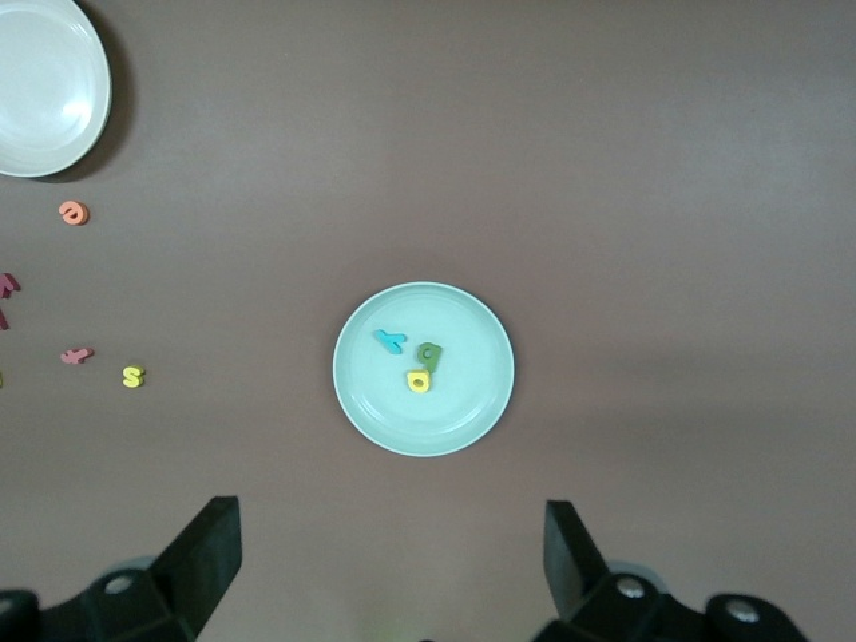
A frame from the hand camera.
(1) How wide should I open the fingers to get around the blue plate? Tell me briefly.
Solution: 19.7 cm
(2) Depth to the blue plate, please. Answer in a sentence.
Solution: I'd estimate 59.7 cm.
